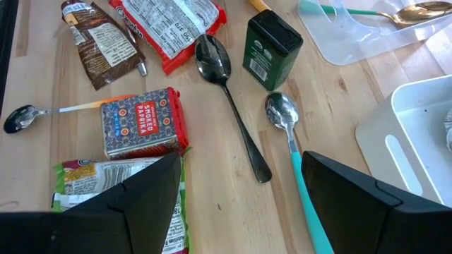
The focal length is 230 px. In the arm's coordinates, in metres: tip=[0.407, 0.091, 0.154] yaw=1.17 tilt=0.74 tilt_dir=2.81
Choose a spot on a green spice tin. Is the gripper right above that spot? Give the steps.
Green spice tin: pixel (274, 43)
Where the gripper would land: (243, 195)
Error right in the picture ≈ 0.034 m
Error up in the picture ≈ 0.139 m
Picture right, in the arm's axes = (cos(yaw), sin(yaw)) = (cos(1.17), sin(1.17)) = (0.390, 0.921)
Picture up, in the arm's axes = (-sin(yaw), cos(yaw)) = (-0.921, 0.390)
Move = error right × picture right + error up × picture up = 0.034 × (0.390, 0.921) + 0.139 × (-0.921, 0.390) = (-0.115, 0.086) m
Target = tip + move = (0.407, 0.091) + (-0.115, 0.086) = (0.292, 0.177) m
Length of the move = √((-0.115)² + 0.086²) = 0.144 m
Lined up (within 0.02 m)? 0.144 ≥ 0.02, so no
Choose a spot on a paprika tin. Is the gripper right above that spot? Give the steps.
Paprika tin: pixel (141, 121)
Where the gripper would land: (243, 195)
Error right in the picture ≈ -0.106 m
Error up in the picture ≈ 0.070 m
Picture right, in the arm's axes = (cos(yaw), sin(yaw)) = (cos(1.17), sin(1.17)) = (0.390, 0.921)
Picture up, in the arm's axes = (-sin(yaw), cos(yaw)) = (-0.921, 0.390)
Move = error right × picture right + error up × picture up = -0.106 × (0.390, 0.921) + 0.070 × (-0.921, 0.390) = (-0.106, -0.070) m
Target = tip + move = (0.407, 0.091) + (-0.106, -0.070) = (0.301, 0.021) m
Length of the move = √((-0.106)² + (-0.070)²) = 0.127 m
Lined up (within 0.02 m)? 0.127 ≥ 0.02, so no
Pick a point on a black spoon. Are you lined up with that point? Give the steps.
Black spoon: pixel (213, 62)
Where the gripper would land: (243, 195)
Error right in the picture ≈ -0.034 m
Error up in the picture ≈ 0.164 m
Picture right, in the arm's axes = (cos(yaw), sin(yaw)) = (cos(1.17), sin(1.17)) = (0.390, 0.921)
Picture up, in the arm's axes = (-sin(yaw), cos(yaw)) = (-0.921, 0.390)
Move = error right × picture right + error up × picture up = -0.034 × (0.390, 0.921) + 0.164 × (-0.921, 0.390) = (-0.164, 0.033) m
Target = tip + move = (0.407, 0.091) + (-0.164, 0.033) = (0.243, 0.124) m
Length of the move = √((-0.164)² + 0.033²) = 0.167 m
Lined up (within 0.02 m)? 0.167 ≥ 0.02, so no
